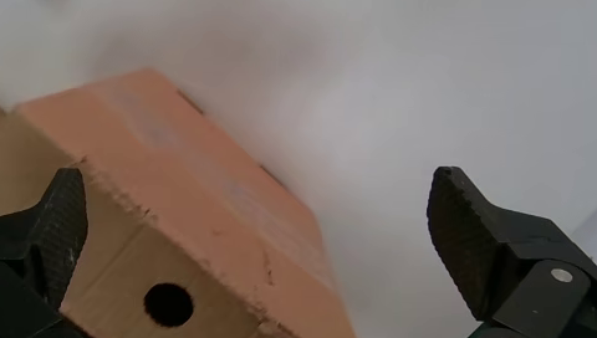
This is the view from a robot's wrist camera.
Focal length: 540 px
depth of the spot at (394,117)
Its depth is about 17.5 inches.
Estimate the true distance between the spot at (394,117) and the spot at (455,32).
About 3.0 inches, straight-line.
If you measured straight from the spot at (270,310) to the spot at (285,290) with a ruler, what would you get?
1.3 inches
What depth would a depth sensor at the camera report for the spot at (270,310)?
Looks like 8.3 inches.
The spot at (285,290) vs the spot at (113,59): is the first one farther from the camera?
Nope
